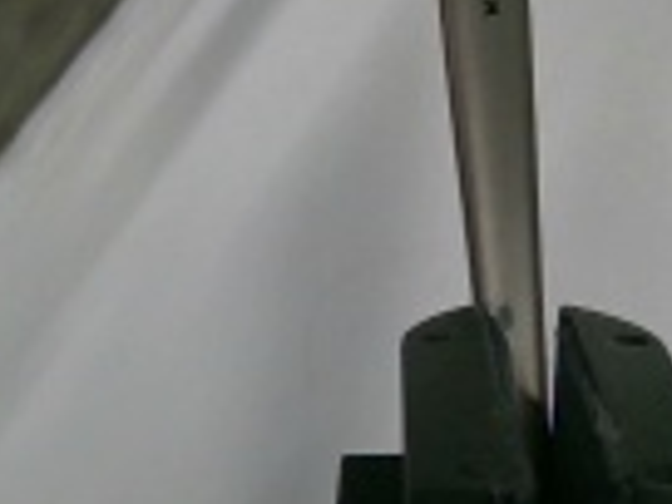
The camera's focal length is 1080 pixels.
<question>The metal spoon @ (x=486, y=86) and the spot at (x=610, y=452): distance in cm? Round it.</question>
<answer>The metal spoon @ (x=486, y=86) and the spot at (x=610, y=452) are 6 cm apart.</answer>
<question>I'd like to know which is nearer the camera: the metal spoon @ (x=486, y=86) or the spot at (x=610, y=452).</question>
<answer>For the metal spoon @ (x=486, y=86) versus the spot at (x=610, y=452), closer to the camera is the spot at (x=610, y=452).</answer>
<question>Now find how far the spot at (x=91, y=313) is from the spot at (x=541, y=27). Answer in cm. Round it.</question>
<answer>Taking depth into account, the spot at (x=541, y=27) and the spot at (x=91, y=313) are 11 cm apart.</answer>
<question>What's the camera depth reading for the spot at (x=91, y=313) in cm? Round it.</question>
<answer>The distance between the lens and the spot at (x=91, y=313) is 19 cm.</answer>
<question>distance camera the spot at (x=165, y=219)
Answer in cm. Round it.</question>
<answer>The distance from the camera to the spot at (x=165, y=219) is 20 cm.</answer>
<question>Looking at this photo, would you say the spot at (x=541, y=27) is nearer to the camera than the spot at (x=12, y=338)? Yes or no?</question>
<answer>no</answer>
<question>The spot at (x=373, y=71) — depth in cm? Round it.</question>
<answer>The estimated depth of the spot at (x=373, y=71) from the camera is 22 cm.</answer>
<question>What's the z-distance of the spot at (x=585, y=229) from the camera in cm? Round it.</question>
<answer>Seen from the camera, the spot at (x=585, y=229) lies at a depth of 20 cm.</answer>
